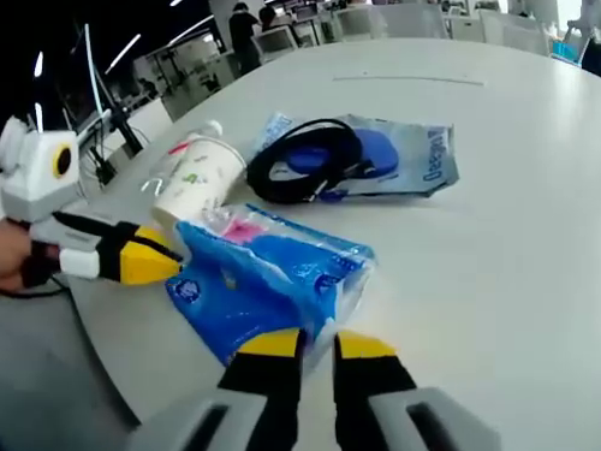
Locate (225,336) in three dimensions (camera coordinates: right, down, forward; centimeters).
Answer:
(-4.4, 6.5, 13.3)

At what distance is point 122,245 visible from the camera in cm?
15.2

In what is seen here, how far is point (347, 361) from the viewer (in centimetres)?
8.4

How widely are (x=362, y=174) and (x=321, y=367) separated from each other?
141 mm

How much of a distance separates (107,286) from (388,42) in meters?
0.987

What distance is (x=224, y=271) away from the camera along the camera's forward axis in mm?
151

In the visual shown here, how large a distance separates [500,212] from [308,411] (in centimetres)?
18.7

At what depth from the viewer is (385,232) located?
0.171m

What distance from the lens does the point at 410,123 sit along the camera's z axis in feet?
0.848

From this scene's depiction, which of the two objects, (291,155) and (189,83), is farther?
(189,83)

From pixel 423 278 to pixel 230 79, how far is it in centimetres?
442.9

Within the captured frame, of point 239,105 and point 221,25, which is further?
point 221,25

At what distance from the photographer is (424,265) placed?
14.4 centimetres

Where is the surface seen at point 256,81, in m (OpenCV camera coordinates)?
(-0.133, -0.420, 0.644)

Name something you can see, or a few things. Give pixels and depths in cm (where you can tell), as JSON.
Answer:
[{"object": "flat blue-printed bag", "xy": [405, 162], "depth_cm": 20.0}, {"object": "table", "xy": [542, 217]}, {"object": "blue plastic tissue pack", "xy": [267, 277], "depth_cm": 13.2}, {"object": "coiled black cable", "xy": [310, 162]}]

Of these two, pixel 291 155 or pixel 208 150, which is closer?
pixel 208 150

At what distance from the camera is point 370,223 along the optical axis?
0.590 feet

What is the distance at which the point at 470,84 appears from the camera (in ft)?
1.003
